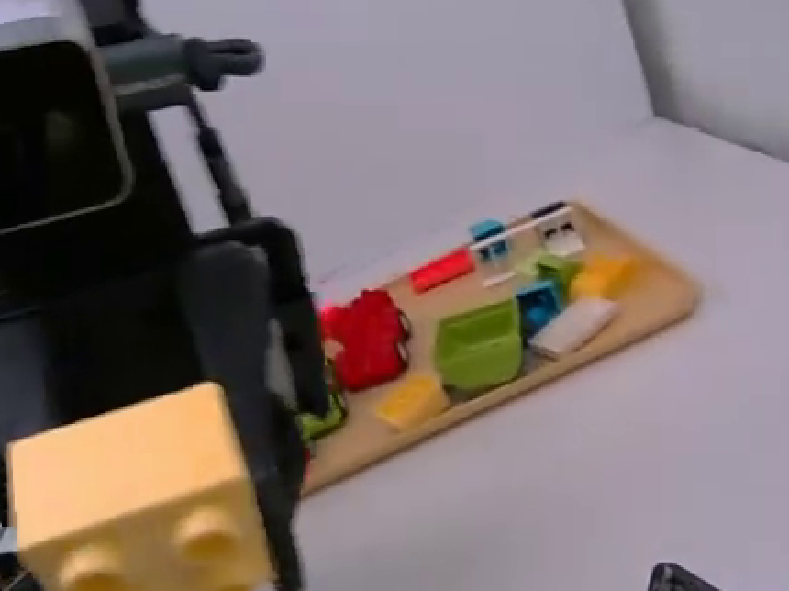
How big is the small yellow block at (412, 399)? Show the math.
Real size ≈ 5.5 cm
Edges: (378, 417), (442, 385)
Size in pixels = sqrt((442 - 378)^2 + (417 - 385)^2) = 72 px
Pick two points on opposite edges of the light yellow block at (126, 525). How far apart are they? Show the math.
Real size ≈ 3.3 cm
Edges: (21, 558), (251, 487)
Size in pixels = sqrt((251 - 21)^2 + (558 - 487)^2) = 241 px
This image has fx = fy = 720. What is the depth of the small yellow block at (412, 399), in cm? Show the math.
Depth = focal length * real size / size in pixels = 720 * 5.5 / 72 = 55.0 cm
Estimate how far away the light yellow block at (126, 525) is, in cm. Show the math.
Depth = focal length * real size / size in pixels = 720 * 3.3 / 241 = 9.9 cm
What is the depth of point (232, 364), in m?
0.160
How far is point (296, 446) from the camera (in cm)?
19.3
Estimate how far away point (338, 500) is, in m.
0.525
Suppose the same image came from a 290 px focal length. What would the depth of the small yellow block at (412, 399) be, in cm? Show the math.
Depth = focal length * real size / size in pixels = 290 * 5.5 / 72 = 22.2 cm
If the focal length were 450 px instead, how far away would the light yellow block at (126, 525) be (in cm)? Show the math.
Depth = focal length * real size / size in pixels = 450 * 3.3 / 241 = 6.2 cm
